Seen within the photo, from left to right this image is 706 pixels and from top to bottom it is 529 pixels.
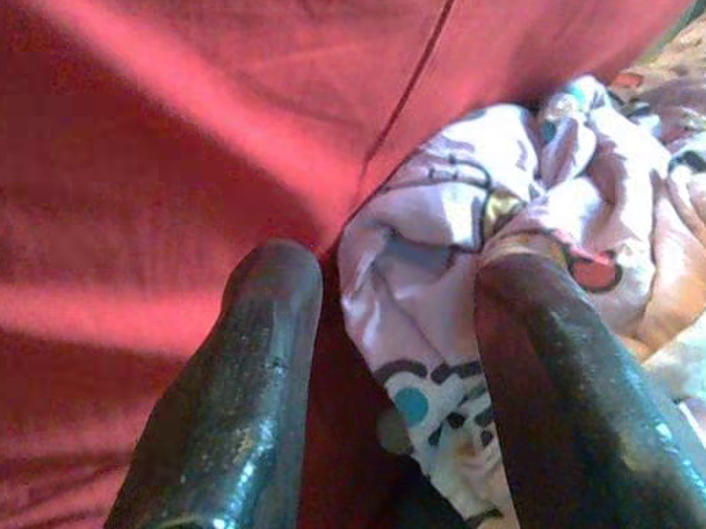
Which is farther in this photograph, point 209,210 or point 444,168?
point 444,168

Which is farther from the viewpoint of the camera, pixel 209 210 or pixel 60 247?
pixel 209 210

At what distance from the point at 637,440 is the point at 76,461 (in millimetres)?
257

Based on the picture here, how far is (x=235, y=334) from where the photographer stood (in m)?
0.069

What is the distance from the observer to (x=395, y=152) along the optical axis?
1.100ft

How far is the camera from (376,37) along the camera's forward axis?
0.199m

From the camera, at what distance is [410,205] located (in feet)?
1.183

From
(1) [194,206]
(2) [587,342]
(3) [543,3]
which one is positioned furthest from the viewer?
(3) [543,3]

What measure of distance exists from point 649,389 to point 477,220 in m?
0.304

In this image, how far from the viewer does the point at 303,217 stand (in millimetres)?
258

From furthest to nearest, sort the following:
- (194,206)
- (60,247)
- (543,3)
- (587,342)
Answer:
(543,3) → (194,206) → (60,247) → (587,342)

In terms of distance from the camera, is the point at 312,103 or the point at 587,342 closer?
the point at 587,342

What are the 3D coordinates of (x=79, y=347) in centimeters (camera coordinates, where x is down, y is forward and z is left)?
(2.9, 18.7, 9.4)

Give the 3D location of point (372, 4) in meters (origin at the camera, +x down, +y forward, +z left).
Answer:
(-0.089, 0.181, -0.006)

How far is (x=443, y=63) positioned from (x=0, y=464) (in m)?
0.265

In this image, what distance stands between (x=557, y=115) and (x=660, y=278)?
0.197 meters

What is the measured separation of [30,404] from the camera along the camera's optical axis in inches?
7.74

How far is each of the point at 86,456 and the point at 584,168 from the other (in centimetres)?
37.7

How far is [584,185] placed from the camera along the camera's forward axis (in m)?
0.383

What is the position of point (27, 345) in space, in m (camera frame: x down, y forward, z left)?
(0.025, 0.170, 0.102)

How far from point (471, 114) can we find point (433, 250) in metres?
0.130

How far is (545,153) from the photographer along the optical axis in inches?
16.88

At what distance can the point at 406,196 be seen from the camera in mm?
363
